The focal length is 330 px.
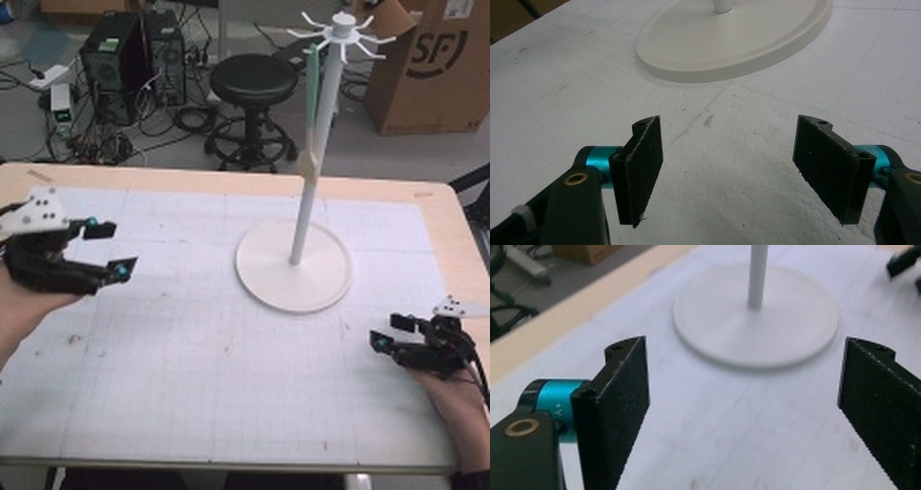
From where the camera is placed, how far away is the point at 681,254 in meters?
0.564

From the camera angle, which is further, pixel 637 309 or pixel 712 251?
pixel 712 251

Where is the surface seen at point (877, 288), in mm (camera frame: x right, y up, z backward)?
(245, 112, -455)

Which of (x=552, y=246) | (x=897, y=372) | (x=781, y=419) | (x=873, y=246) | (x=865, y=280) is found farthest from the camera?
(x=552, y=246)

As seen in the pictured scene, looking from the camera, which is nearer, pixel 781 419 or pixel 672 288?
pixel 781 419

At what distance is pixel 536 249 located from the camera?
6.104 feet

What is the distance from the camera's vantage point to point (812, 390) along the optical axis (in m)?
0.340

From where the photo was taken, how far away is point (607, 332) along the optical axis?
410 mm

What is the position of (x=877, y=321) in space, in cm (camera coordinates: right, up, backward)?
(21.8, 5.8, -40.7)

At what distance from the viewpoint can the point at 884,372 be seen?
3.20 inches

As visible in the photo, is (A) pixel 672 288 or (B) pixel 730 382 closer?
(B) pixel 730 382

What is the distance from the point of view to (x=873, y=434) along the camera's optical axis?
0.088 meters

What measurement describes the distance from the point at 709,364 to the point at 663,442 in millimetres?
103

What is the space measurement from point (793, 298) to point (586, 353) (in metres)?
0.268

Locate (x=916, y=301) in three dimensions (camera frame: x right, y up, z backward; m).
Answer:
(0.284, 0.088, -0.431)

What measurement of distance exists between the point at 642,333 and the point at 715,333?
9.1cm

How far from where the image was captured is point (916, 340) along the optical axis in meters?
0.383

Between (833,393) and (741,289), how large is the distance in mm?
188

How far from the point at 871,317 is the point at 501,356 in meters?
0.462

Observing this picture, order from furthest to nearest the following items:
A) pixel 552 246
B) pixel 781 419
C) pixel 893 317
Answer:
1. pixel 552 246
2. pixel 893 317
3. pixel 781 419

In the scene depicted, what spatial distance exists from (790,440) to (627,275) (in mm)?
366

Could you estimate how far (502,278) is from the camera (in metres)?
1.656

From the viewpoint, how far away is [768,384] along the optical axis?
1.137 feet
